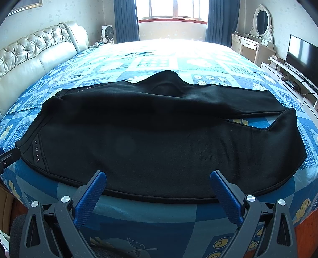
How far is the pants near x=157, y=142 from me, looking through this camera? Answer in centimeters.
20.8 centimeters

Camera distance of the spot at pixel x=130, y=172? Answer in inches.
6.7 inches

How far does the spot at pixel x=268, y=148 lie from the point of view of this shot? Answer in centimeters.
18.3 centimeters

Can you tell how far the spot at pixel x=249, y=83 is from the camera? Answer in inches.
16.1 inches

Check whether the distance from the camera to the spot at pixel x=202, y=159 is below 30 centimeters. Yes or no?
yes

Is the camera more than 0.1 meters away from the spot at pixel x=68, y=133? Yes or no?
yes

